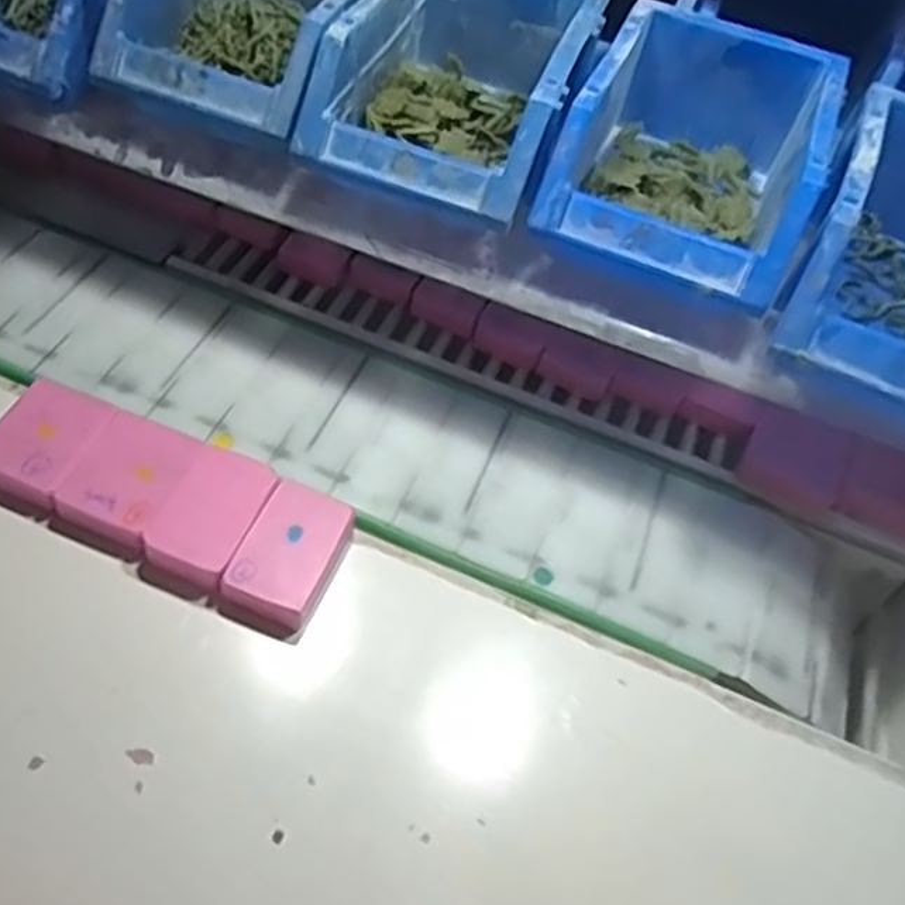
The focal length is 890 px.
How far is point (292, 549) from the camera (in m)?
0.45
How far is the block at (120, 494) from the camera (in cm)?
47.8
